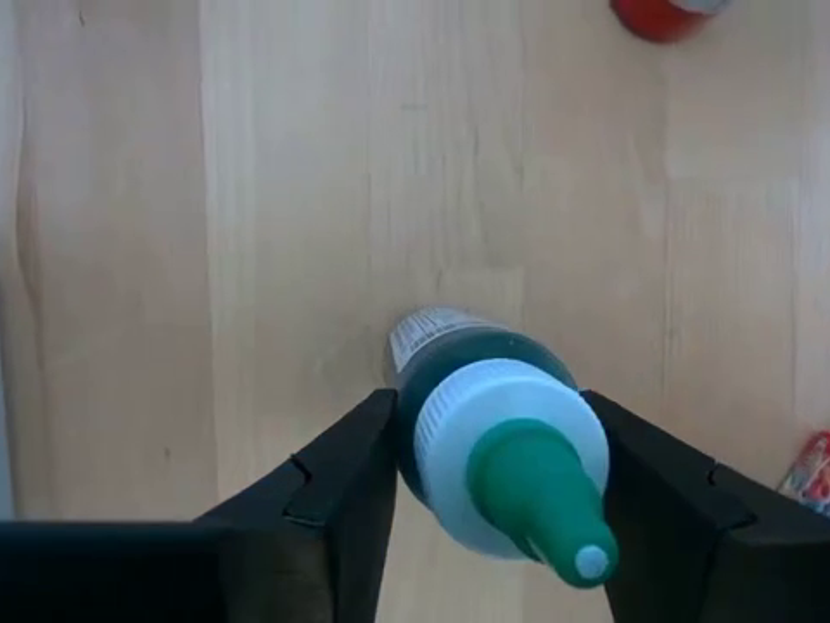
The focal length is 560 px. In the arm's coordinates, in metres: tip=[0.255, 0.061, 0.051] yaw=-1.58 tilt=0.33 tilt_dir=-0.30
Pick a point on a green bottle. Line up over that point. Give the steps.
Green bottle: at (460, 372)
Spot straight below the gripper: (482, 414)
Error right in the picture ~ -0.007 m
Error up in the picture ~ 0.011 m
Picture right, in the arm's axes = (cos(yaw), sin(yaw)) = (cos(-1.58), sin(-1.58)) = (-0.009, -1.000)
Picture up, in the arm's axes = (-sin(yaw), cos(yaw)) = (1.000, -0.009)
Move = error right * picture right + error up * picture up = -0.007 * (-0.009, -1.000) + 0.011 * (1.000, -0.009) = (0.011, 0.007) m
New position = tip + move = (0.255, 0.061) + (0.011, 0.007) = (0.266, 0.068) m
Distance to move = sqrt(0.011**2 + 0.007**2) = 0.013 m
Lined up to begin with (within 0.02 m)? 0.013 < 0.02, so yes
